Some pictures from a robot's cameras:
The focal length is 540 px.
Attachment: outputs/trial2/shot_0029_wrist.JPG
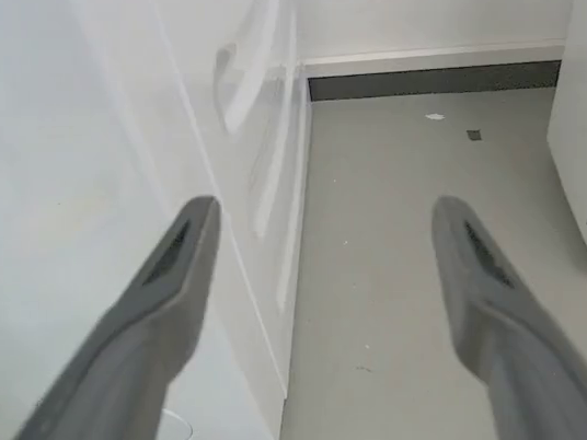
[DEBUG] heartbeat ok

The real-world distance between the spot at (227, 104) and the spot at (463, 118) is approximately 49.5 cm.
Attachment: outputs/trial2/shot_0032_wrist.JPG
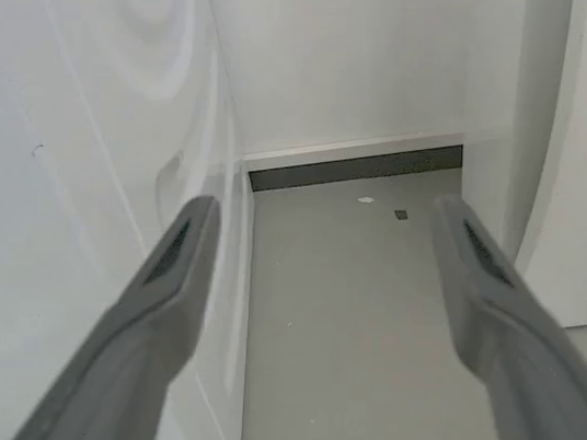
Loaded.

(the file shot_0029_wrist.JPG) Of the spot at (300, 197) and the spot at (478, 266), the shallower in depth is the spot at (478, 266).
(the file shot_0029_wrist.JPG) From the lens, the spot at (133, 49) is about 19.9 cm away.
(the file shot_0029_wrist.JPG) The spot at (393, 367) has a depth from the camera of 51.1 cm.
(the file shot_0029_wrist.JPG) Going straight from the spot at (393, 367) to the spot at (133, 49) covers 40.2 cm.
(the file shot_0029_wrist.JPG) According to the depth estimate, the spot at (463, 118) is 72.9 cm from the camera.
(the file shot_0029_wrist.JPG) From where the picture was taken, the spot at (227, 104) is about 32.5 cm away.
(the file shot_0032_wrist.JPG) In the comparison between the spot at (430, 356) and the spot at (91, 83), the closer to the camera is the spot at (91, 83).
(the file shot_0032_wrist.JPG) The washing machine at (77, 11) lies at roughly 27.5 cm from the camera.
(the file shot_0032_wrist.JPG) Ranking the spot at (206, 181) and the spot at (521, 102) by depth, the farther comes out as the spot at (206, 181).
